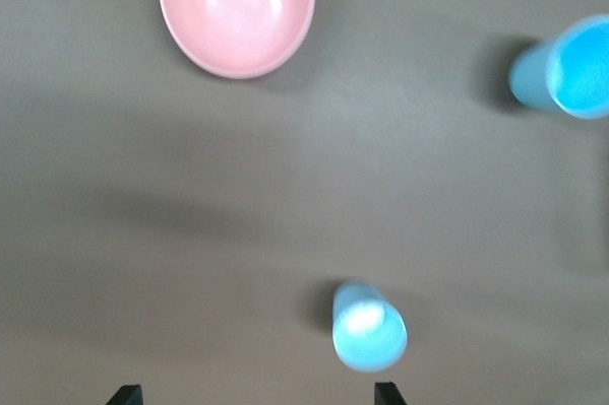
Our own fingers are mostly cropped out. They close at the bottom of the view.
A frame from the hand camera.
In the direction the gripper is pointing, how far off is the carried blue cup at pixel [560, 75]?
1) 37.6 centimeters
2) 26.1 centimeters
2)
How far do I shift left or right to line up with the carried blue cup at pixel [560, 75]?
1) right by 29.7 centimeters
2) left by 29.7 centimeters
1)
